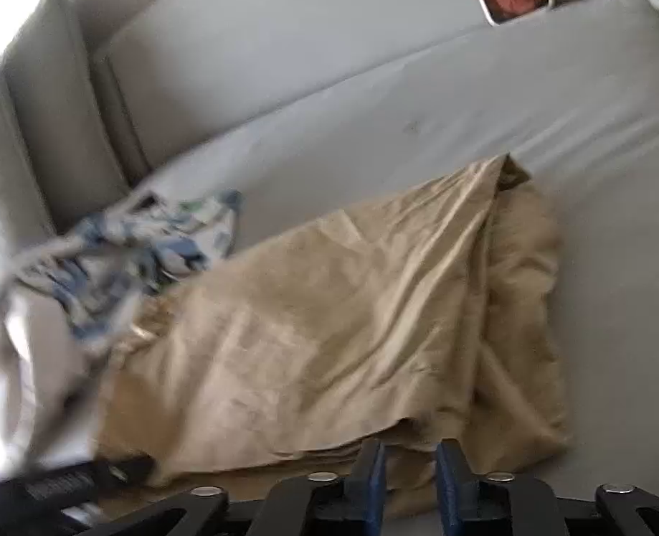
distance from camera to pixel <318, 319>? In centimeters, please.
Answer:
28.4
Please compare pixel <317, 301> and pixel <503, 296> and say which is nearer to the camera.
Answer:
pixel <503, 296>
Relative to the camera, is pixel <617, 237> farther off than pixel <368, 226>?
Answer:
No
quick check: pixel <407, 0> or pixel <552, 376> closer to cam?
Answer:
pixel <552, 376>
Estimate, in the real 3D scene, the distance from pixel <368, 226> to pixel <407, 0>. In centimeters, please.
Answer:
43.9
